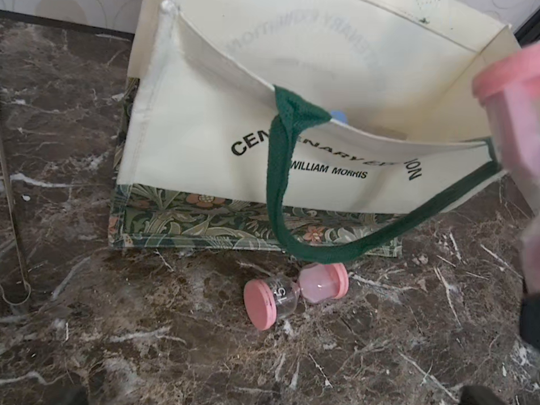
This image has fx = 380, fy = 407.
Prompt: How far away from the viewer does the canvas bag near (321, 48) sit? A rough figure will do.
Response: The distance between the lens and the canvas bag near (321, 48) is 386 millimetres.

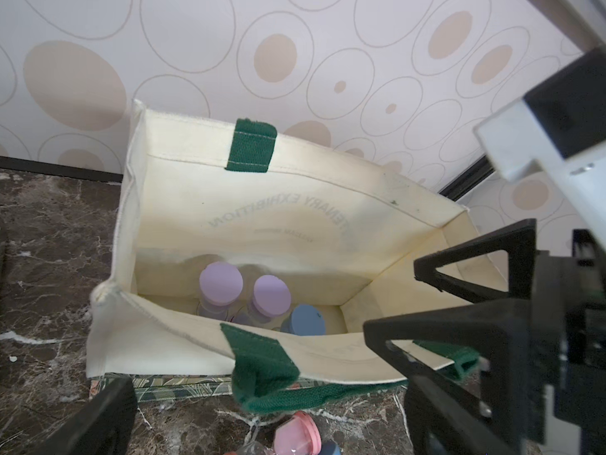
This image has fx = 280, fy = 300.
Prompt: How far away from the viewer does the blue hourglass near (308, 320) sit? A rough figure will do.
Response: The distance between the lens and the blue hourglass near (308, 320) is 302 millimetres.

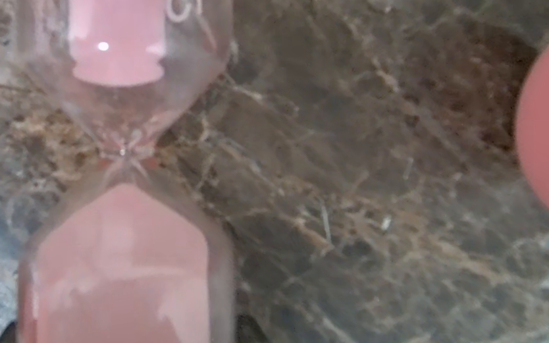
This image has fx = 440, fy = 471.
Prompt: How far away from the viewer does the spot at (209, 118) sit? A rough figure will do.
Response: The distance between the lens and the spot at (209, 118) is 99 millimetres.

